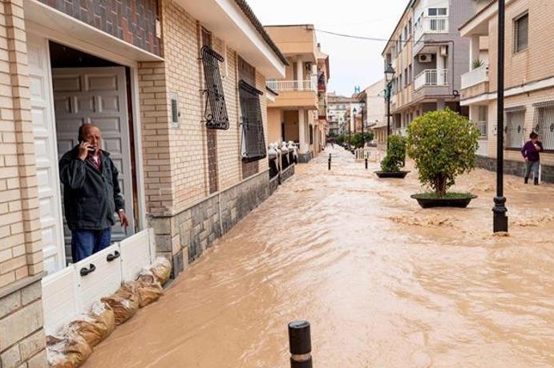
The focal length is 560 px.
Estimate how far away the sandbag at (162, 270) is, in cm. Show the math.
Opposite edges: (161, 256), (161, 284)
Actual size ≈ 30.0 cm
Size in pixels = 284 - 256 = 28 px
Distance = focal length × actual size / size in pixels = 560 × 30.0 / 28 = 600.0 cm
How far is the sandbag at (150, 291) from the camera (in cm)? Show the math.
Opposite edges: (146, 269), (146, 306)
Actual size ≈ 36.7 cm
Size in pixels = 306 - 269 = 37 px
Distance = focal length × actual size / size in pixels = 560 × 36.7 / 37 = 555.5 cm
